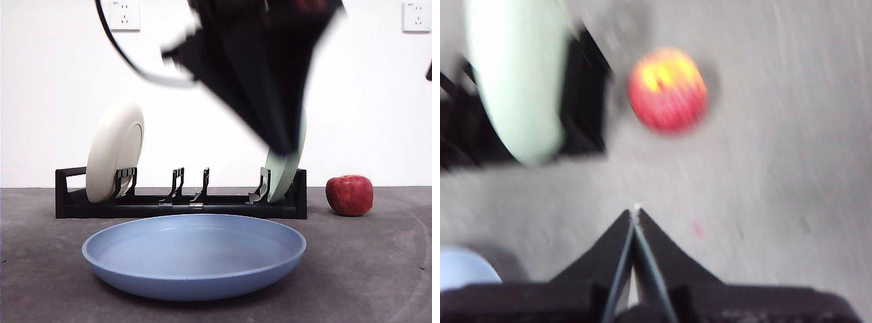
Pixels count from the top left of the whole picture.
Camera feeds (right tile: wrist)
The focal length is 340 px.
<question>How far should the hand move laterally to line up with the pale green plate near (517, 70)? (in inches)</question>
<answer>3.4 in left</answer>
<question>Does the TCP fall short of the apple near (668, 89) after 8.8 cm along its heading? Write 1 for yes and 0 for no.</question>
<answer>1</answer>
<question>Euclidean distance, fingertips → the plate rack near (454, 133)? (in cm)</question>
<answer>approx. 34.1 cm</answer>
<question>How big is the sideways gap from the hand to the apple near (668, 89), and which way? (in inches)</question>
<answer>1.2 in right</answer>
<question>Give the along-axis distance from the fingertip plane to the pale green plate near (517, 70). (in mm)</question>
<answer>approx. 139 mm</answer>
